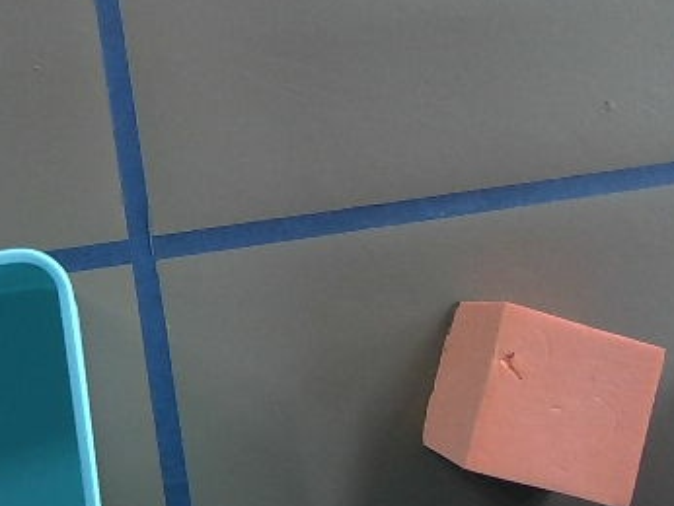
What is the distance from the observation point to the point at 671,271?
407 mm

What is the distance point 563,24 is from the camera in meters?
0.40

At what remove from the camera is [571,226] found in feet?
1.31

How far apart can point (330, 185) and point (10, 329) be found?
0.464ft

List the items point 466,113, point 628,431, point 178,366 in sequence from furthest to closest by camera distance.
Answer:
1. point 466,113
2. point 178,366
3. point 628,431

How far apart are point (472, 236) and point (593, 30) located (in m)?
0.11

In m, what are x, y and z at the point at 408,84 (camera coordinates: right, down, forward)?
(0.030, -0.072, 0.386)

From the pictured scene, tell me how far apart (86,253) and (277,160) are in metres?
0.09

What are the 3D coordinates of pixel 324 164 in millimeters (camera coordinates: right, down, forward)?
(-5, -37, 378)

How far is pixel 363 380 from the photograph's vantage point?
1.241 feet

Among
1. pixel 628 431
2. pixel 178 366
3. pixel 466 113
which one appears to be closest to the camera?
pixel 628 431

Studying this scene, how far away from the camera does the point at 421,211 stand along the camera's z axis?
1.265ft

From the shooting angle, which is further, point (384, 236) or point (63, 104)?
point (384, 236)

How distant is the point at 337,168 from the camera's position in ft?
1.24

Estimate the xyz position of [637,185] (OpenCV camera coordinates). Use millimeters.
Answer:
(130, -29, 405)

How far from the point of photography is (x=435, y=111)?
0.39 m

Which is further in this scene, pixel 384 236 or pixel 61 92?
pixel 384 236

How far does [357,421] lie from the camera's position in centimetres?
37.7

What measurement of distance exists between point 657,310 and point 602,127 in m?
0.08

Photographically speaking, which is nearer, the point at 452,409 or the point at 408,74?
the point at 452,409

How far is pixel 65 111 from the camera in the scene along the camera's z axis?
1.173 ft

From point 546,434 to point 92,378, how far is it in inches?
6.85
